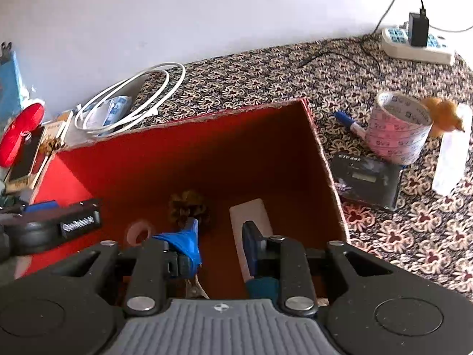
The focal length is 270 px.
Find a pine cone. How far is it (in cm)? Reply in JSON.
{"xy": [189, 204], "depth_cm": 29.3}
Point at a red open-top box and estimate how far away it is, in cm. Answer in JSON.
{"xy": [241, 155], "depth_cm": 28.8}
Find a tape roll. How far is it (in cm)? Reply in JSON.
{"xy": [400, 124], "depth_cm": 25.6}
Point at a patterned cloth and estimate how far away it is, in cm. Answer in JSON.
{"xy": [442, 250], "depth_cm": 21.0}
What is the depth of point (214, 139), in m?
0.27
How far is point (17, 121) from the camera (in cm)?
56.0
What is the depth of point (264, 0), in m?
0.52
